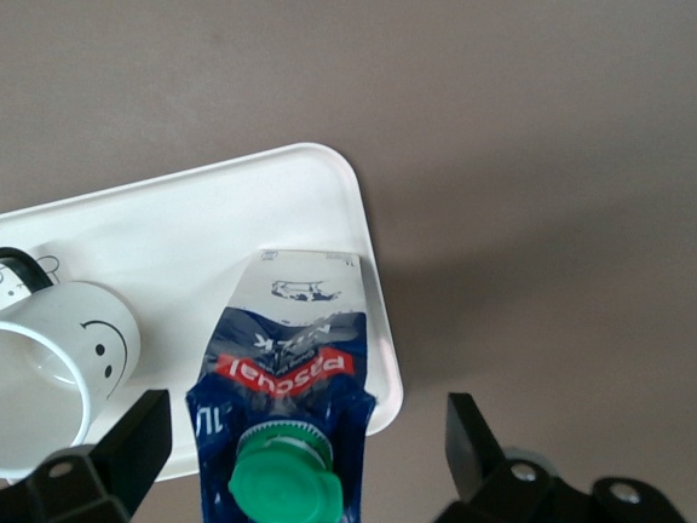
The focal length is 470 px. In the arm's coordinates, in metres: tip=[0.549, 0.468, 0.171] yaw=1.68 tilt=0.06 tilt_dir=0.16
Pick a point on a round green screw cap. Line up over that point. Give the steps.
Round green screw cap: pixel (283, 481)
Going straight down, the gripper lands at: (313, 404)
Gap right in the picture ≈ -0.008 m
Gap up in the picture ≈ -0.012 m
Picture right, in the arm's axes = (cos(yaw), sin(yaw)) = (cos(1.68), sin(1.68)) = (-0.109, 0.994)
Picture up, in the arm's axes = (-sin(yaw), cos(yaw)) = (-0.994, -0.109)
Move = gap right · picture right + gap up · picture up = -0.008 · (-0.109, 0.994) + (-0.012) · (-0.994, -0.109) = (0.013, -0.007) m
Target = tip + move = (0.549, 0.468) + (0.013, -0.007) = (0.562, 0.461) m
Distance to move = √(0.013² + (-0.007)²) = 0.015 m
Lined up already (within 0.02 m)? 0.015 < 0.02, so yes
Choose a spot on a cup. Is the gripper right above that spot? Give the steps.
Cup: pixel (41, 365)
Going straight down, the gripper lands at: (313, 404)
Gap right in the picture ≈ -0.207 m
Gap up in the picture ≈ -0.063 m, after correcting for the viewing angle (in raw pixels, the point is above the landing spot)
Picture right, in the arm's axes = (cos(yaw), sin(yaw)) = (cos(1.68), sin(1.68)) = (-0.109, 0.994)
Picture up, in the arm's axes = (-sin(yaw), cos(yaw)) = (-0.994, -0.109)
Move = gap right · picture right + gap up · picture up = -0.207 · (-0.109, 0.994) + (-0.063) · (-0.994, -0.109) = (0.085, -0.199) m
Target = tip + move = (0.549, 0.468) + (0.085, -0.199) = (0.634, 0.269) m
Distance to move = √(0.085² + (-0.199)²) = 0.216 m
Lined up (within 0.02 m)? 0.216 ≥ 0.02, so no
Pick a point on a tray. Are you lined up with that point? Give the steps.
Tray: pixel (167, 241)
Going straight down, the gripper lands at: (313, 404)
Gap right in the picture ≈ -0.111 m
Gap up in the picture ≈ 0.027 m
Picture right, in the arm's axes = (cos(yaw), sin(yaw)) = (cos(1.68), sin(1.68)) = (-0.109, 0.994)
Picture up, in the arm's axes = (-sin(yaw), cos(yaw)) = (-0.994, -0.109)
Move = gap right · picture right + gap up · picture up = -0.111 · (-0.109, 0.994) + 0.027 · (-0.994, -0.109) = (-0.015, -0.113) m
Target = tip + move = (0.549, 0.468) + (-0.015, -0.113) = (0.534, 0.355) m
Distance to move = √((-0.015)² + (-0.113)²) = 0.114 m
Lined up (within 0.02 m)? 0.114 ≥ 0.02, so no
